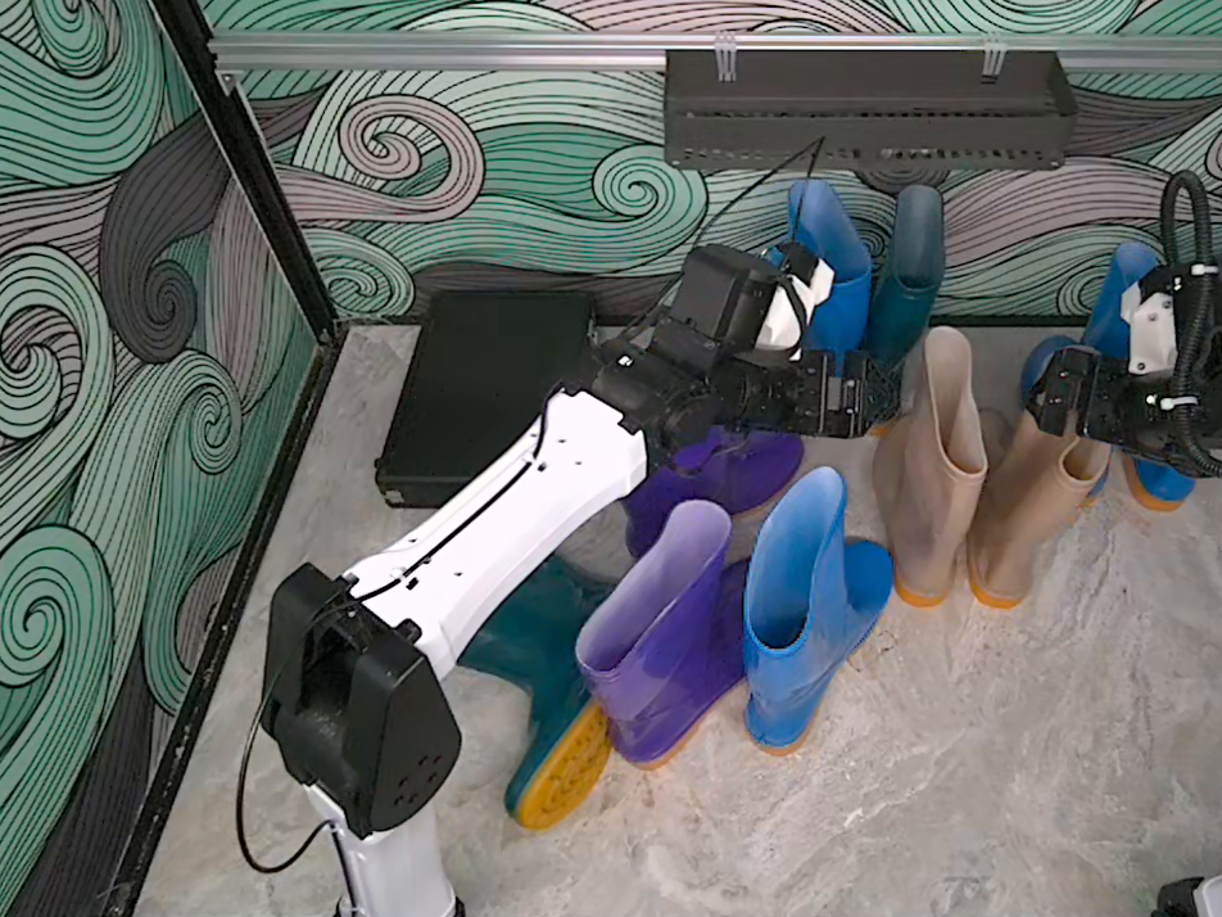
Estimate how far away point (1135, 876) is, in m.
0.808
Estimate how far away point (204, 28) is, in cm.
95.3
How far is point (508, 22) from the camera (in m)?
0.951
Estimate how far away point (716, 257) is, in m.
0.622
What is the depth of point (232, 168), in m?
1.063
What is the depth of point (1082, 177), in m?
1.109
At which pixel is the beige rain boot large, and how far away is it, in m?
(926, 496), 0.815 m
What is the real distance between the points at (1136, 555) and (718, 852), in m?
0.540
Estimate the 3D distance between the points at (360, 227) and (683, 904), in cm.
86.0
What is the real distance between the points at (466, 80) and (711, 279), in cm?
56.5
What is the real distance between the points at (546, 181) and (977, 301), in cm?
58.4
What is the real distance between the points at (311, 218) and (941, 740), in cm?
94.9
